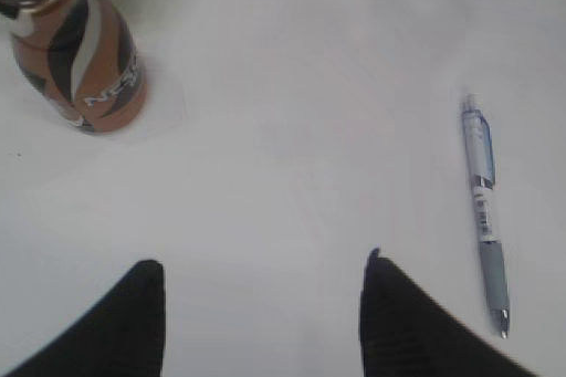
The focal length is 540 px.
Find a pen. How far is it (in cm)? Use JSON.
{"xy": [478, 136], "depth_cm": 34.7}
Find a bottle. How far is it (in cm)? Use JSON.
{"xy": [72, 42], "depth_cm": 23.8}
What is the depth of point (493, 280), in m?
0.326
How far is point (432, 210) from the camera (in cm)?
34.2
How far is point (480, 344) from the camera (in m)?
0.085
